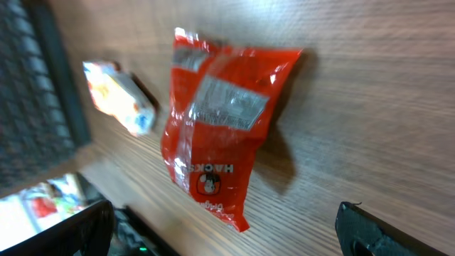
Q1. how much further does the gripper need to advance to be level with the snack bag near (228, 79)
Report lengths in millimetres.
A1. Roughly 68 mm ahead of the tips.

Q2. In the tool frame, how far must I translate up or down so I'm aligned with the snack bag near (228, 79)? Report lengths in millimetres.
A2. The gripper should go 40 mm up.

